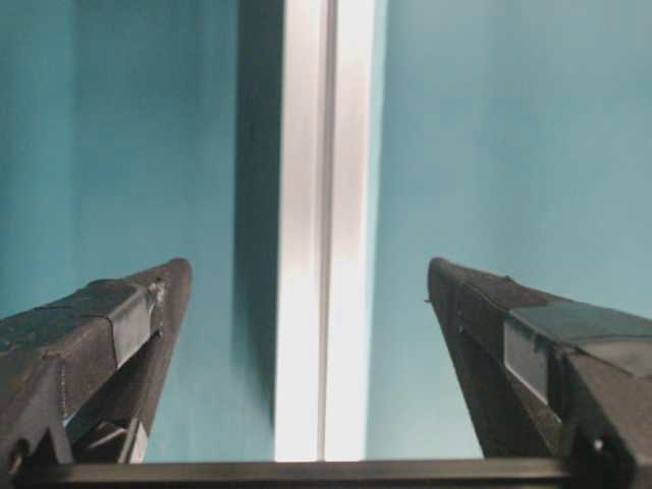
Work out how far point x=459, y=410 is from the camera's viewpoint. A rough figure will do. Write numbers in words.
thirty centimetres

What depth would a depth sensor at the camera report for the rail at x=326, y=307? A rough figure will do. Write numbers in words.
twenty-six centimetres

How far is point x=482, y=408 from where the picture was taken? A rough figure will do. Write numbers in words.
twelve centimetres

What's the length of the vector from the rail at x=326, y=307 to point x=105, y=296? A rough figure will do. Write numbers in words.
fifteen centimetres

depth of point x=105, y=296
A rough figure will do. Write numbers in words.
eleven centimetres

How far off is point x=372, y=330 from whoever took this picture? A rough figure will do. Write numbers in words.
thirty centimetres

